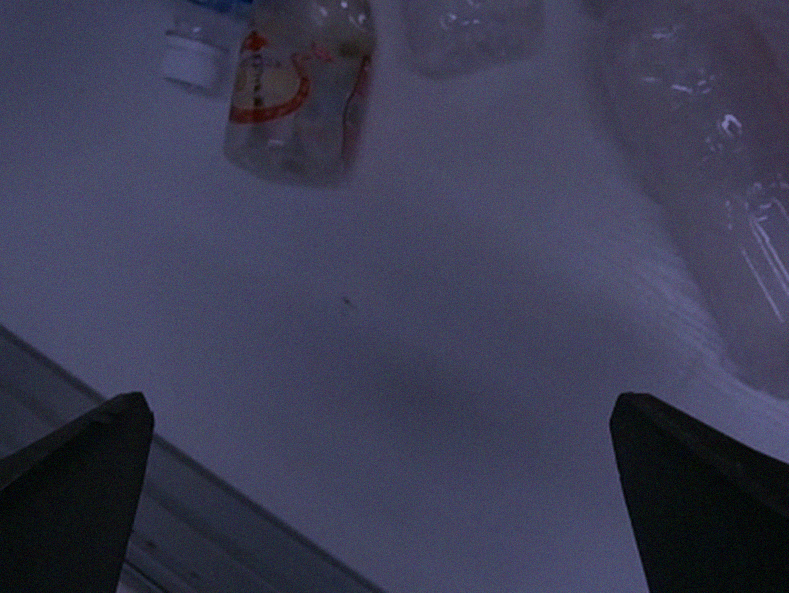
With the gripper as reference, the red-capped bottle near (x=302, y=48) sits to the left.
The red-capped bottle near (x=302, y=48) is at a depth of 356 millimetres.
